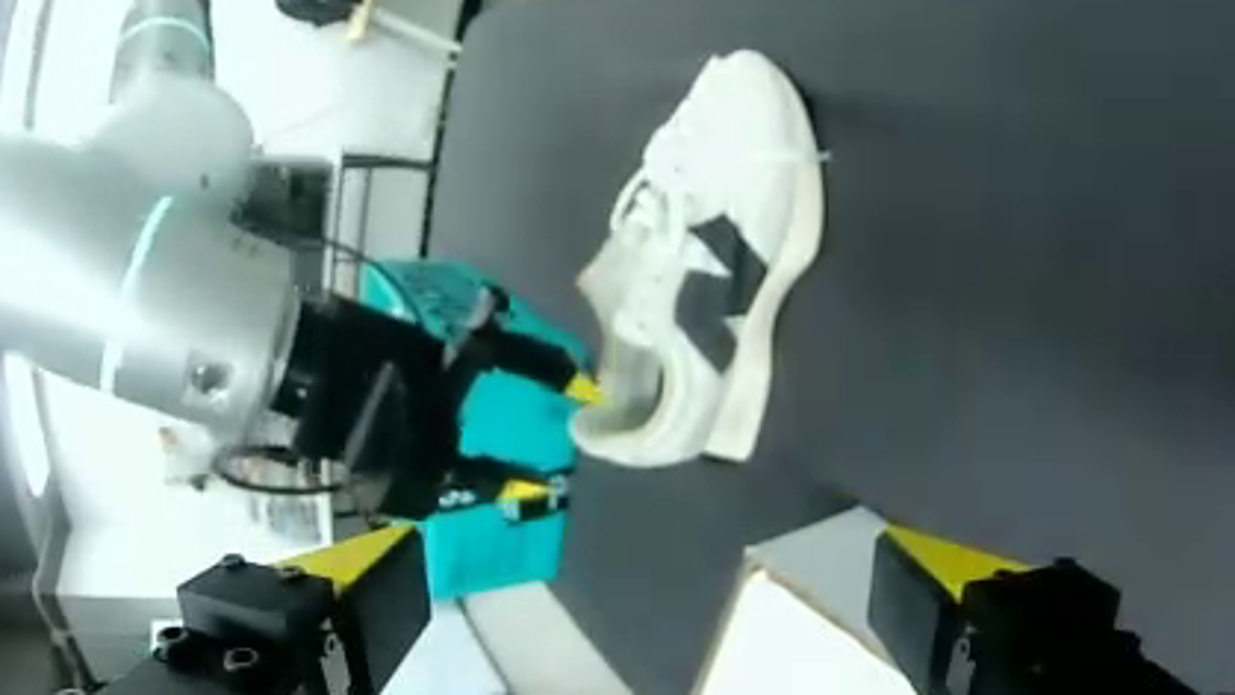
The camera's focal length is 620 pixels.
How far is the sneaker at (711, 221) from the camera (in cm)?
40.7
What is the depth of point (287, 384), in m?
0.252
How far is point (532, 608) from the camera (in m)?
2.470
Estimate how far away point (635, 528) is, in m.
0.551
